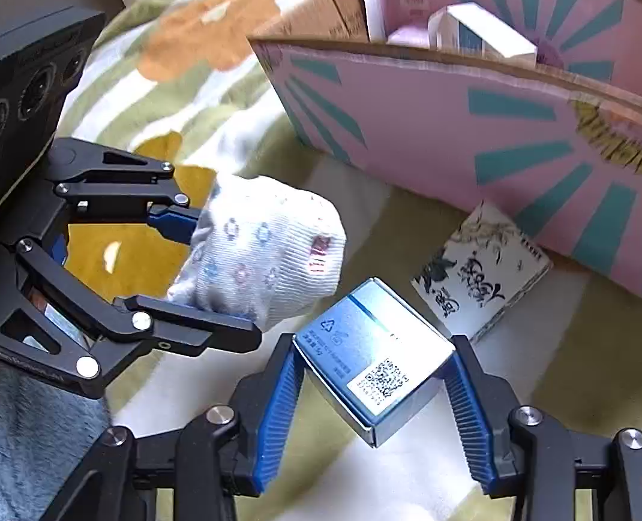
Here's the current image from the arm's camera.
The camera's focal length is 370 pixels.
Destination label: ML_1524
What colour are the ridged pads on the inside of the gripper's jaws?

Blue

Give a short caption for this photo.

Robot grippers handling small items by an open carton

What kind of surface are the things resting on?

A patterned, multicoloured fabric

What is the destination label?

ML_1524

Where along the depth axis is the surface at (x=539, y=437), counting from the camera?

6.4cm

